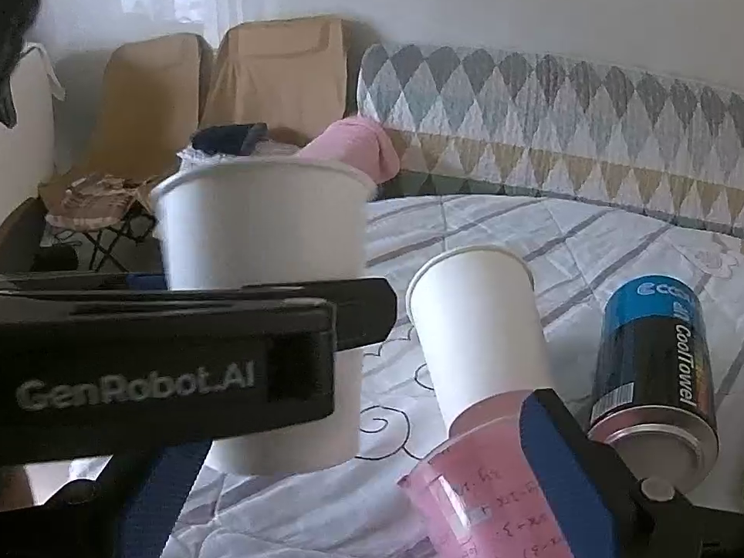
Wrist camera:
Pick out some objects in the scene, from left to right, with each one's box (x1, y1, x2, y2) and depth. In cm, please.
brown folding chair: [40, 34, 201, 271], 161.6 cm
brown folding chair: [201, 16, 347, 146], 144.4 cm
pink cloth: [296, 116, 400, 184], 120.6 cm
blue black can: [588, 276, 719, 492], 16.4 cm

